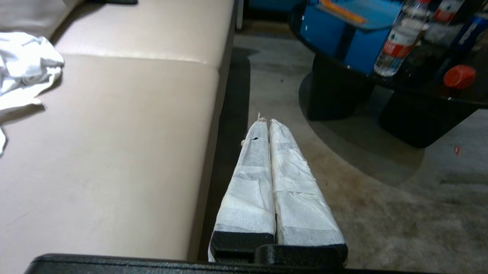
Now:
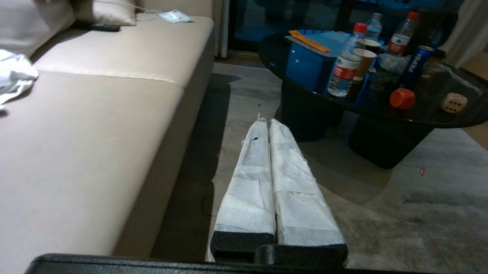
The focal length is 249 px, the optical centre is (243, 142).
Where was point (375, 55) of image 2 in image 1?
[427, 27]
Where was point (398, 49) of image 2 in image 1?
[447, 18]
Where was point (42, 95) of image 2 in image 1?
[74, 84]
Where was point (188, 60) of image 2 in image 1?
[217, 37]
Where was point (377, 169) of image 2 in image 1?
[409, 149]
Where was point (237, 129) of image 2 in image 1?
[261, 108]
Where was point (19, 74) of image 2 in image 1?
[47, 60]
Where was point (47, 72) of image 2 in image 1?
[71, 55]
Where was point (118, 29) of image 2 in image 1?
[135, 2]
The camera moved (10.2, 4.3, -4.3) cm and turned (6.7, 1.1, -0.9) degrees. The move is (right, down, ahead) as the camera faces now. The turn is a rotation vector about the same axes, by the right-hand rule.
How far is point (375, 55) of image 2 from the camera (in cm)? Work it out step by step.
Match in image 1: (427, 27)
Lens distortion: small
Without the rotation = (427, 27) rotated by (-6.7, -1.1, 0.9) degrees = (413, 65)
Shift in x = 413 - 375 = 38 px
Pixels from centre = 413 - 243 = 170 px
Depth = (focal length * move right - pixels from centre * move ahead) / shift = (249 * 10.2 - 170 * (-4.3)) / 38 = (2539.8 - (-731)) / 38 = 3270.8 / 38 = 86.1 cm
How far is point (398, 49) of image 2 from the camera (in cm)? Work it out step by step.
Match in image 1: (447, 18)
Lens distortion: small
Without the rotation = (447, 18) rotated by (-6.7, -1.1, 0.9) degrees = (431, 57)
Shift in x = 431 - 398 = 33 px
Pixels from centre = 431 - 243 = 188 px
Depth = (focal length * move right - pixels from centre * move ahead) / shift = (249 * 10.2 - 188 * (-4.3)) / 33 = (2539.8 - (-808.4)) / 33 = 3348.2 / 33 = 101.5 cm
